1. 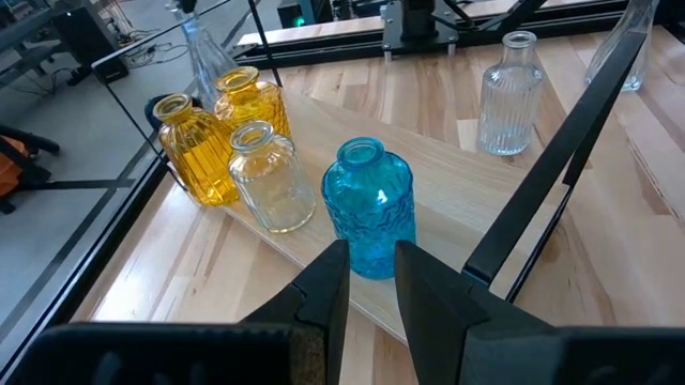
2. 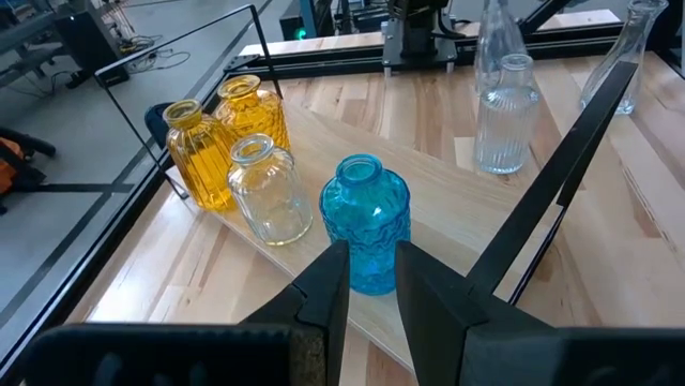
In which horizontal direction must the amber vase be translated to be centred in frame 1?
Right.

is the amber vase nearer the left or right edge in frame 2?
Left.

